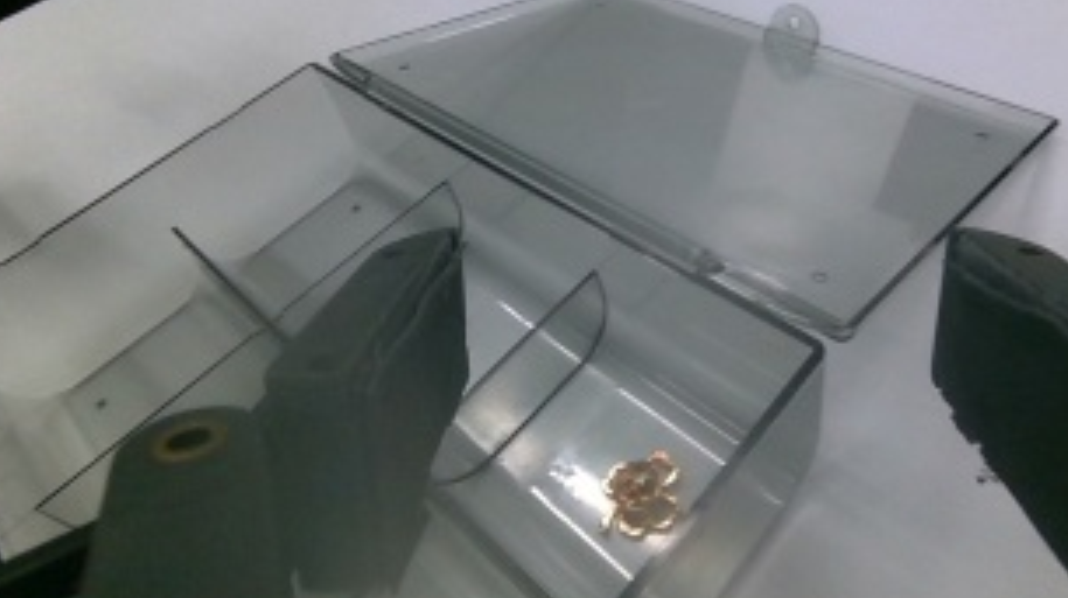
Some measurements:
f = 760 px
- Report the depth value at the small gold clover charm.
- It's about 6.6 in away.
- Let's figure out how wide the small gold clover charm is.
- I'd say 0.6 in.
